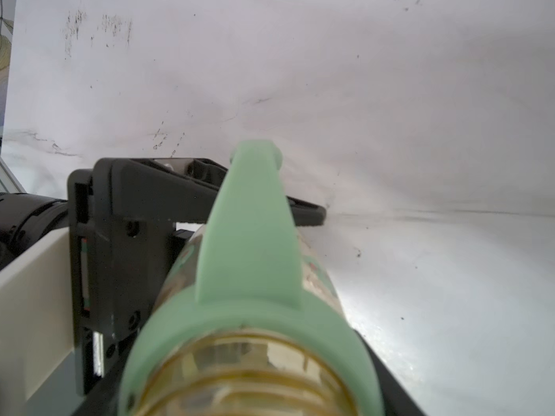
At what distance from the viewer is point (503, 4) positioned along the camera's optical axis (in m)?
0.138

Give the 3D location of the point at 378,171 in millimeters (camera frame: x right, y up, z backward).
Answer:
(60, 21, -169)

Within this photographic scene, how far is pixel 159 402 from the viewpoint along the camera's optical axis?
0.056 meters

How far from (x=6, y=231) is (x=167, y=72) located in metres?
0.171

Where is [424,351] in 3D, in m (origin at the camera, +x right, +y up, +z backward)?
(0.085, -0.078, -0.171)

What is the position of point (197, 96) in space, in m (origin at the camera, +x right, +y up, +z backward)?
(-0.070, 0.090, -0.218)

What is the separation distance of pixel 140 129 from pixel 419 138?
24.1cm

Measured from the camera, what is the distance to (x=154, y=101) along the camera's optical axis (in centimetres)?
23.9

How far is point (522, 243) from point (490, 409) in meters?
0.086

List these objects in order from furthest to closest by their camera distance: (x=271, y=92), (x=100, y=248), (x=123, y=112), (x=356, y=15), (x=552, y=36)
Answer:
(x=123, y=112)
(x=271, y=92)
(x=356, y=15)
(x=552, y=36)
(x=100, y=248)

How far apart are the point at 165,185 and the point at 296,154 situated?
0.378 feet

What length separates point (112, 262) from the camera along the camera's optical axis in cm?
9.2

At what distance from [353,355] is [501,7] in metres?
0.167

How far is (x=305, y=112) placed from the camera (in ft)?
0.598

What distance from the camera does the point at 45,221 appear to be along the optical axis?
127 millimetres

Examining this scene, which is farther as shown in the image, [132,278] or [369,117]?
[369,117]

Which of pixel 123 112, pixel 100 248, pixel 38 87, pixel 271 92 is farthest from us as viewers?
pixel 38 87

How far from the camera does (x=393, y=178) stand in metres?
0.166

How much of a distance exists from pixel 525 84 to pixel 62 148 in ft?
1.445

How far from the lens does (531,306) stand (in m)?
0.150

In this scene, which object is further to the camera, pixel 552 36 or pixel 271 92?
pixel 271 92

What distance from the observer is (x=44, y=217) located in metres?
0.129

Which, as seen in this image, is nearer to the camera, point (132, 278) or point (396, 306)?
point (132, 278)
